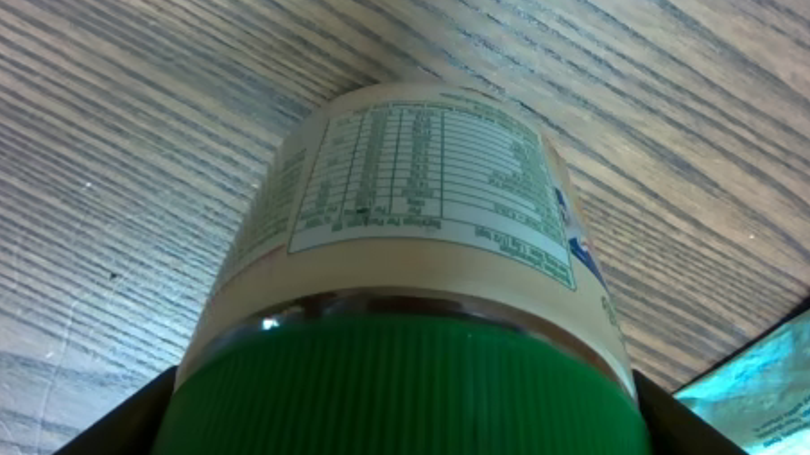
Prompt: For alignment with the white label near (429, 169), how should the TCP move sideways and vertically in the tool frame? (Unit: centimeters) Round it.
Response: right 0, up 4

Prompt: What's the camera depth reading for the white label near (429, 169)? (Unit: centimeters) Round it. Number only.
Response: 8

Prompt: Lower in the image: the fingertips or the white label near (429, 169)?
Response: the fingertips

